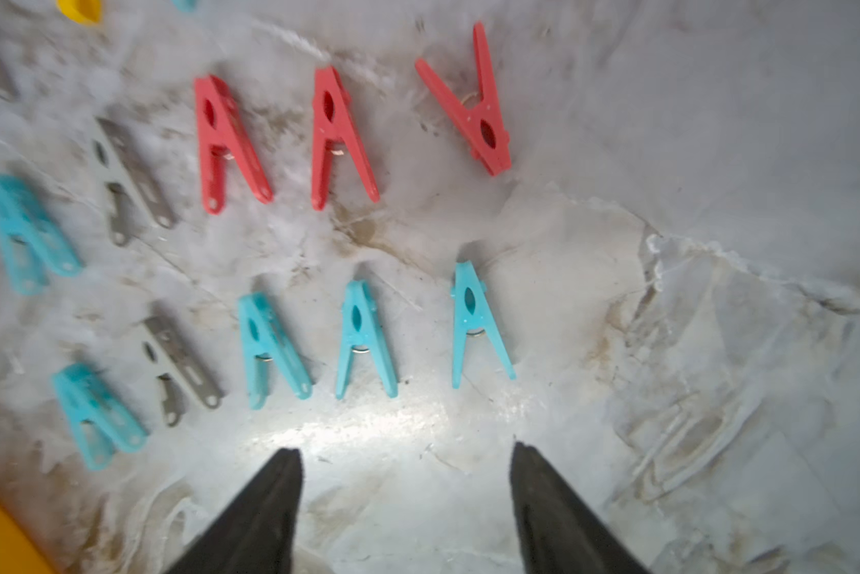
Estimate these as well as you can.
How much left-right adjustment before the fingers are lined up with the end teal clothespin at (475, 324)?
3 centimetres to the right
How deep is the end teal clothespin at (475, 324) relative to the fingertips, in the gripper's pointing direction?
7 centimetres
